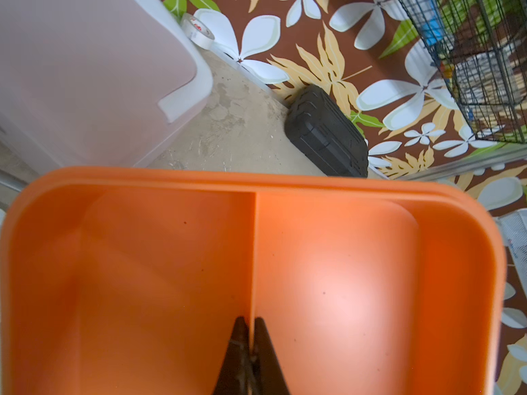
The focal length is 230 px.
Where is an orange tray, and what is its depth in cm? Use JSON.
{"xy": [139, 256], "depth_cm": 10.1}
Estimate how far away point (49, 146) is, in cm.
15.1
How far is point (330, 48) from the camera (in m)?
0.461
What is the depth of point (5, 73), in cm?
13.3
